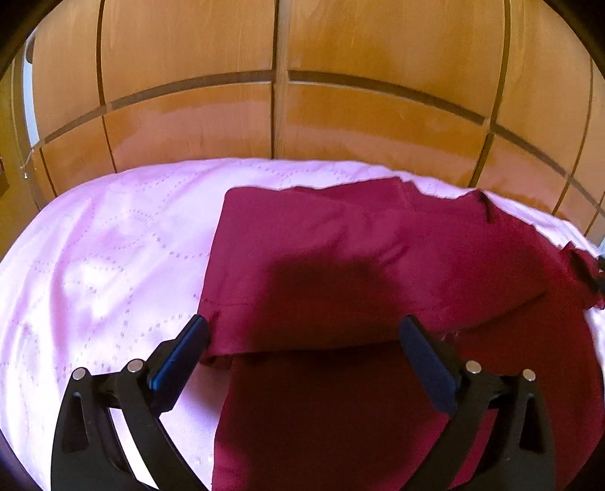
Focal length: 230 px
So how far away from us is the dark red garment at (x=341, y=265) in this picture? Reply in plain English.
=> I'd estimate 168 millimetres.
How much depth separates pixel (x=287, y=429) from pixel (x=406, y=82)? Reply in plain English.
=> 199 millimetres.
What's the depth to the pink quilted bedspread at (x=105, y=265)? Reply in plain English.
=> 173 millimetres.
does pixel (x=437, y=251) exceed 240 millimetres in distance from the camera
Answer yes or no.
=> no
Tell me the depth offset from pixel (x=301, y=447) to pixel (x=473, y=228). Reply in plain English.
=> 115 millimetres farther.
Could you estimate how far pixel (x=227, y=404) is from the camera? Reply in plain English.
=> Approximately 97 millimetres.
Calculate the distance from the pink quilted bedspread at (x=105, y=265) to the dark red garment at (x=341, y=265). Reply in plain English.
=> Around 226 millimetres.
